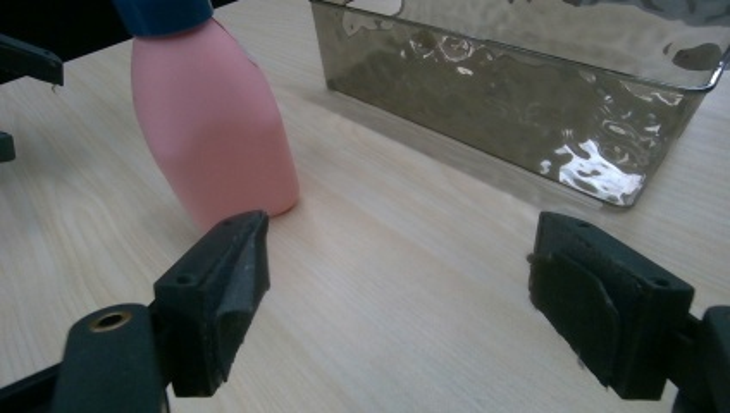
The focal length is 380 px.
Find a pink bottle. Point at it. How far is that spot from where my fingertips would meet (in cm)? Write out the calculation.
Where the fingertips would meet: pixel (394, 228), depth ~ 11.2 cm
Pink bottle: pixel (209, 117), depth ~ 17.4 cm
Forward = object depth - fingertip depth = 17.4 - 11.2 = 6.2 cm
Right of the fingertips ~ -8.1 cm
Down from the fingertips ~ -4.8 cm
Straight-line distance = sqrt(forward**2 + right**2 + down**2) = sqrt(6.2**2 + (-8.1)**2 + (-4.8)**2) = 11.3 cm
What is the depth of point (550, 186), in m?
0.232
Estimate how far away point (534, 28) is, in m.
0.329
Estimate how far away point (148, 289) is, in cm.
20.5
